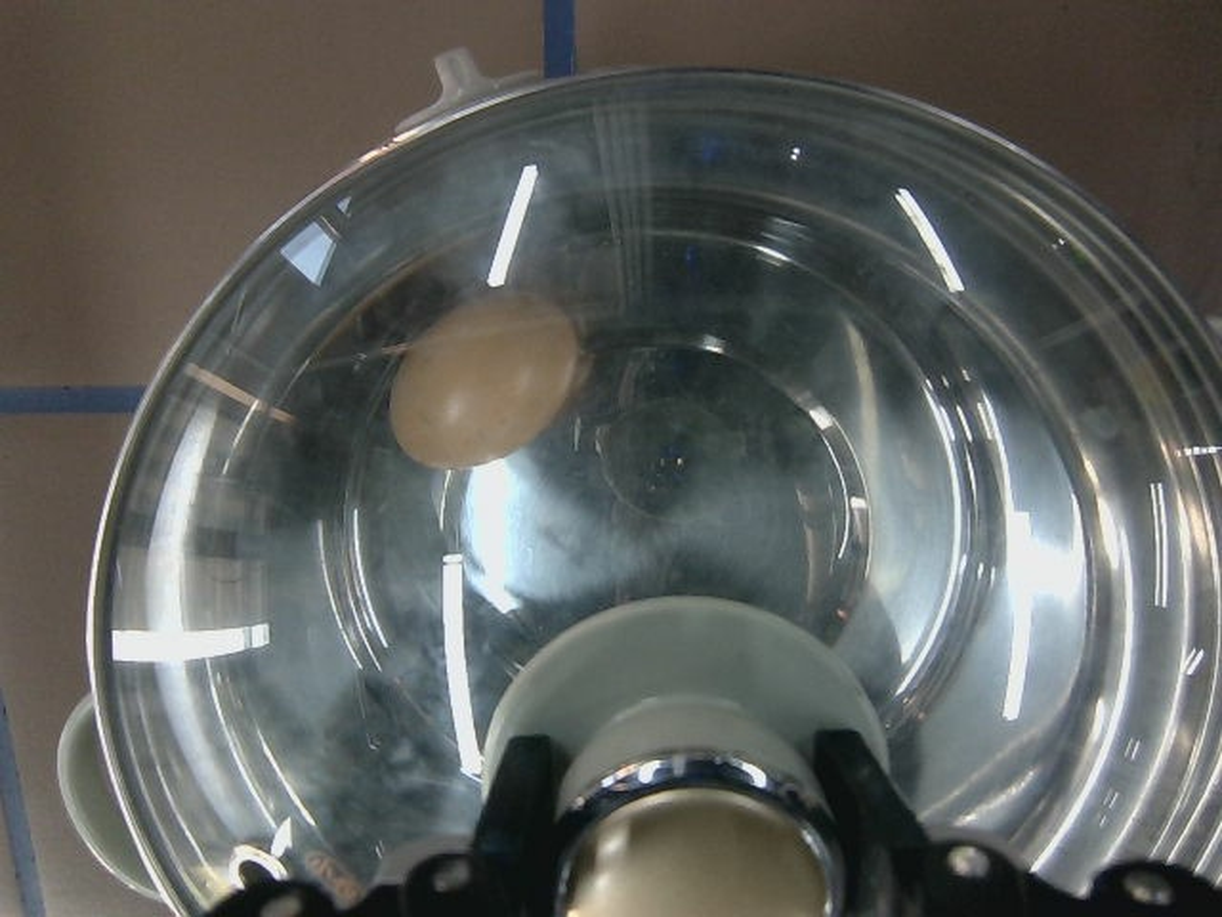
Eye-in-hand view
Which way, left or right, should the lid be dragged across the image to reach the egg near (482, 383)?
left
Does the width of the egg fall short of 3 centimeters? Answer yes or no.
no
